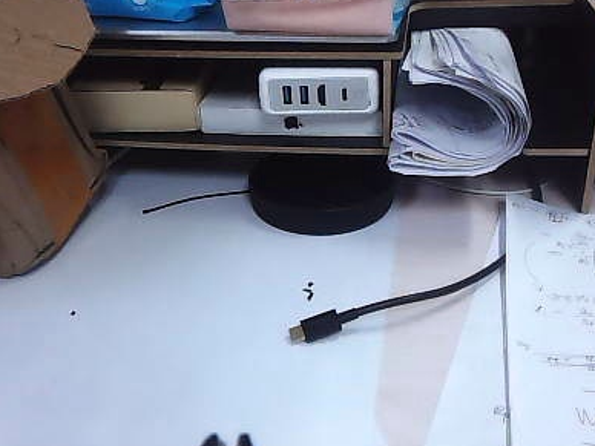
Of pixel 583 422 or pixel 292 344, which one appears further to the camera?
pixel 292 344

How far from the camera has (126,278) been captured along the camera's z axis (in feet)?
1.357

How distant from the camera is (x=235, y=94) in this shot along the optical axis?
1.575 ft

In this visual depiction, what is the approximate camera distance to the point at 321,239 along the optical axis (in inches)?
17.25

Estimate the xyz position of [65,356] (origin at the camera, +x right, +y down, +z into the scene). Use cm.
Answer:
(-11.7, 6.7, 35.8)

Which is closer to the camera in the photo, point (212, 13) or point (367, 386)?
point (367, 386)

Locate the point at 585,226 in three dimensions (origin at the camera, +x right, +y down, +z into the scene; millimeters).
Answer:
(179, 2, 436)

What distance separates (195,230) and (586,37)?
0.277 metres

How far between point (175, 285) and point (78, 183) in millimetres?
101

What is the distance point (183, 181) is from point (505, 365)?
0.893 ft

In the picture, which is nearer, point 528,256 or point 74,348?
point 74,348

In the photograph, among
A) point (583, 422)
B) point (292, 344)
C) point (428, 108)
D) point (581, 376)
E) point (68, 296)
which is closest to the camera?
point (583, 422)

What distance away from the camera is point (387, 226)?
0.449 m

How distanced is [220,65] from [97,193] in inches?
5.06

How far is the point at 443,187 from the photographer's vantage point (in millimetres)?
489

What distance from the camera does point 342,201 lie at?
1.449ft

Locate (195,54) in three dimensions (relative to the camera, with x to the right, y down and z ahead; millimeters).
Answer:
(-65, -108, 438)

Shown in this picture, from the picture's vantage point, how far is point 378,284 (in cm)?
39.6

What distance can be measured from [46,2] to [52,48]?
36 millimetres

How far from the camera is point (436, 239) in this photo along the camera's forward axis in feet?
1.422

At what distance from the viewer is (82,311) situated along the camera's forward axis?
38.9 cm

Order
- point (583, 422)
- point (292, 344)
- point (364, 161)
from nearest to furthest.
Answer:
1. point (583, 422)
2. point (292, 344)
3. point (364, 161)

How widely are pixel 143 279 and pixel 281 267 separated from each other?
3.19 inches
